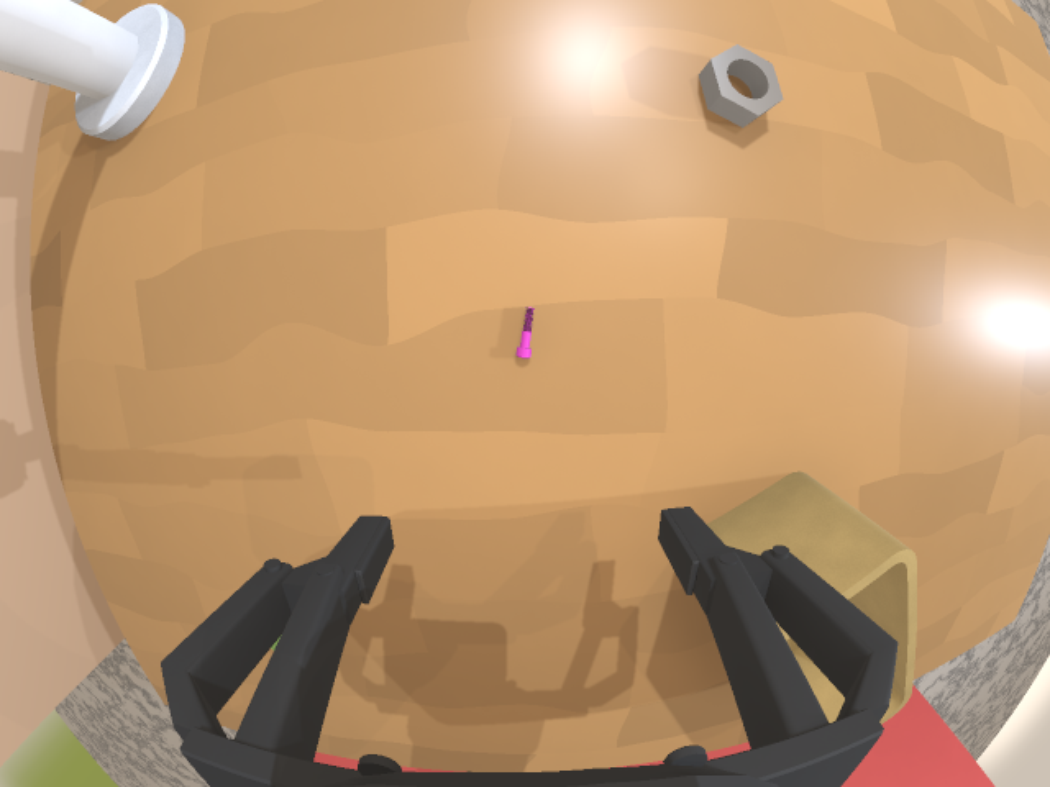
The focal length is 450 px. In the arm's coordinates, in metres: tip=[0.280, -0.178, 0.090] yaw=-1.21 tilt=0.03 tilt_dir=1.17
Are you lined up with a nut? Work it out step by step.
Nut: pixel (750, 74)
Spot straight below the gripper: (527, 454)
Gap right in the picture ≈ 0.106 m
Gap up in the picture ≈ 0.175 m
Picture right, in the arm's axes = (cos(yaw), sin(yaw)) = (cos(-1.21), sin(-1.21)) = (0.353, -0.936)
Picture up, in the arm's axes = (-sin(yaw), cos(yaw)) = (0.936, 0.353)
Move = gap right × picture right + gap up × picture up = 0.106 × (0.353, -0.936) + 0.175 × (0.936, 0.353) = (0.201, -0.037) m
Goal = tip + move = (0.280, -0.178) + (0.201, -0.037) = (0.481, -0.215) m
Length of the move = √(0.201² + (-0.037)²) = 0.204 m
Lined up (within 0.02 m)? 0.204 ≥ 0.02, so no
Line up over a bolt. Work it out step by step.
Bolt: pixel (525, 336)
Spot straight below the gripper: (527, 454)
Gap right in the picture ≈ 0.000 m
Gap up in the picture ≈ 0.052 m
Picture right, in the arm's axes = (cos(yaw), sin(yaw)) = (cos(-1.21), sin(-1.21)) = (0.353, -0.936)
Picture up, in the arm's axes = (-sin(yaw), cos(yaw)) = (0.936, 0.353)
Move = gap right × picture right + gap up × picture up = 0.000 × (0.353, -0.936) + 0.052 × (0.936, 0.353) = (0.049, 0.018) m
Goal = tip + move = (0.280, -0.178) + (0.049, 0.018) = (0.329, -0.160) m
Length of the move = √(0.049² + 0.018²) = 0.052 m
Lined up before moving (within 0.02 m)? 0.052 ≥ 0.02, so no
